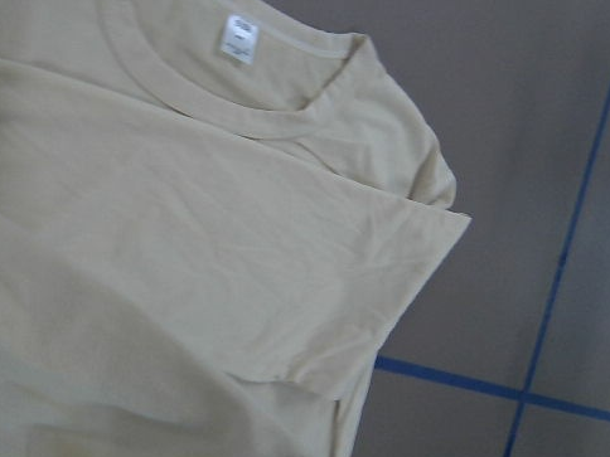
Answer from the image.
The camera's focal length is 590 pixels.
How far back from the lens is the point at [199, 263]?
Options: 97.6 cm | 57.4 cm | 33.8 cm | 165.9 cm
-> 33.8 cm
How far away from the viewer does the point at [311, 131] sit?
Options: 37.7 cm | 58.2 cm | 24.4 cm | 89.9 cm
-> 37.7 cm
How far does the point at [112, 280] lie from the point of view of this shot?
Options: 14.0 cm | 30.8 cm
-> 30.8 cm
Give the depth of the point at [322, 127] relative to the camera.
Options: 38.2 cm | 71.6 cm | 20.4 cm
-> 38.2 cm
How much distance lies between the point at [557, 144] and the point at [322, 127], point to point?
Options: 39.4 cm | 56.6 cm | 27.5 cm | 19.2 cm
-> 27.5 cm
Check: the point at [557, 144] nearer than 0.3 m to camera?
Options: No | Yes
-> No
